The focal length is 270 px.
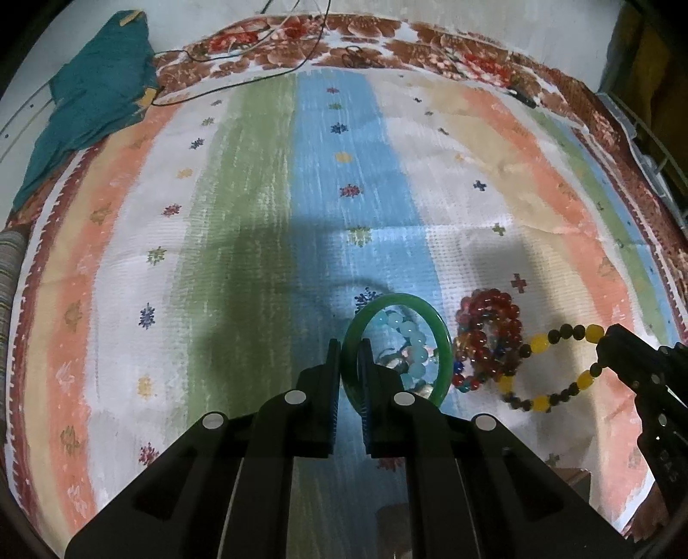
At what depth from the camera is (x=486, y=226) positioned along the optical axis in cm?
22.9

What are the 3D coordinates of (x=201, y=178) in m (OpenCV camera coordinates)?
(-0.160, -0.115, 0.240)

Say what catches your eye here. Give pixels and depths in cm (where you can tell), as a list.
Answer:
- yellow-and-black bracelet (540,344)
- striped cloth (241,207): 22.6 cm
- dark red bead bracelet (495,318)
- green bangle (434,318)
- teal cloth (95,99)
- pale blue bead bracelet (411,340)

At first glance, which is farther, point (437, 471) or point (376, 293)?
point (376, 293)

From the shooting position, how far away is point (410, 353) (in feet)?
0.590

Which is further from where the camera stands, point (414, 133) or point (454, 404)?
point (414, 133)

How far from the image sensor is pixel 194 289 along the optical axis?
7.33 inches

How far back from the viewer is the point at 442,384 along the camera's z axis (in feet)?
0.414

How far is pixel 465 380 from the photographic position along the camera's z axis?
0.172 meters

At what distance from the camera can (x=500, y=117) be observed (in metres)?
0.354

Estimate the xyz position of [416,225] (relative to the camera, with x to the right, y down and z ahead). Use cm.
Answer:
(6.0, -5.1, 22.4)

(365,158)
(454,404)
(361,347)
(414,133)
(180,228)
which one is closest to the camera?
(361,347)

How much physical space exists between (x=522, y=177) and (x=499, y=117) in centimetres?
18.2

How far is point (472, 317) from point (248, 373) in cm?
17.2

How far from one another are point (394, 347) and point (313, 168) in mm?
190

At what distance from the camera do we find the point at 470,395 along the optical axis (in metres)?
0.168

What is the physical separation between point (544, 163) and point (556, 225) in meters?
0.152

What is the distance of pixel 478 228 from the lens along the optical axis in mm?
227
